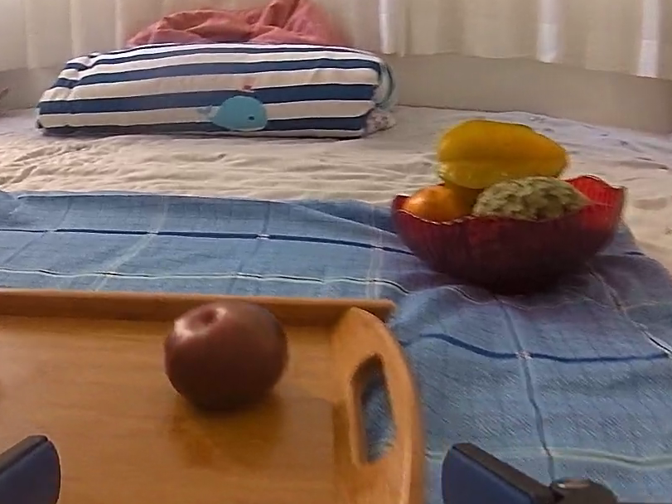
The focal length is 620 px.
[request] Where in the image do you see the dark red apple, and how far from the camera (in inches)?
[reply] (226, 352), 12.0 inches
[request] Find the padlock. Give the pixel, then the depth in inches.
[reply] Not in frame.
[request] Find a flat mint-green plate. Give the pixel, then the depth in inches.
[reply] Flat mint-green plate not found.
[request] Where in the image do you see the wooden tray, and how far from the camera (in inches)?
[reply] (176, 487), 10.5 inches
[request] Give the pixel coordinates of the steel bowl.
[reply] Not in view.
